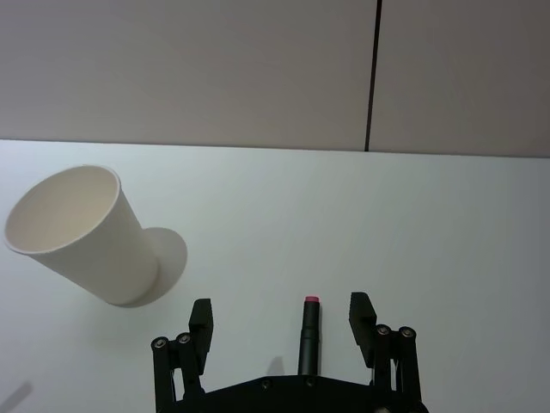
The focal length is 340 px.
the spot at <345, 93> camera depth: 14 inches
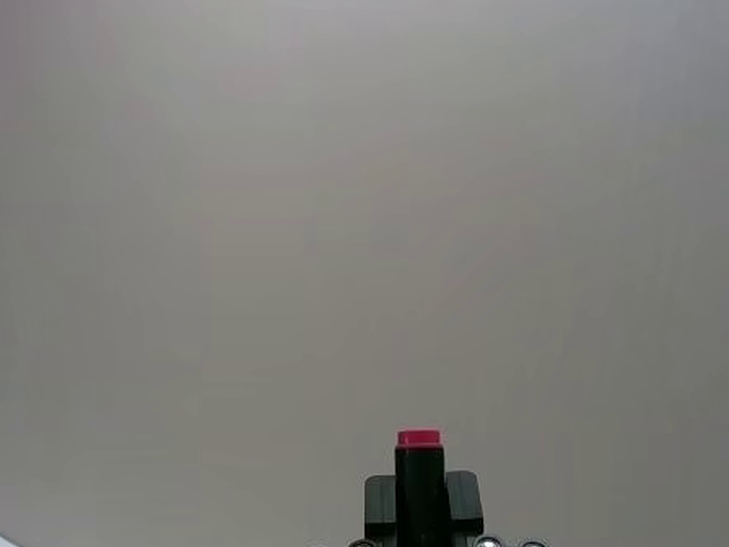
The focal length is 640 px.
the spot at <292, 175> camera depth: 21 inches
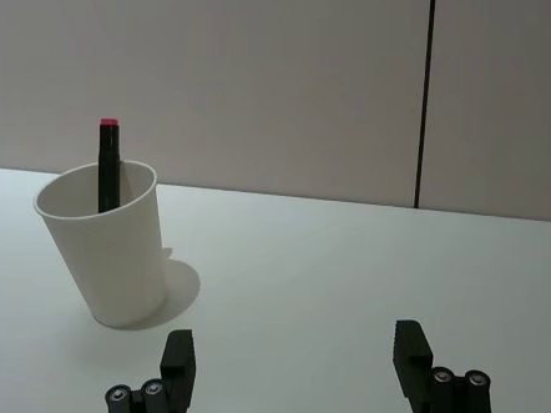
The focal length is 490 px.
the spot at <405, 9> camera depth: 17 inches
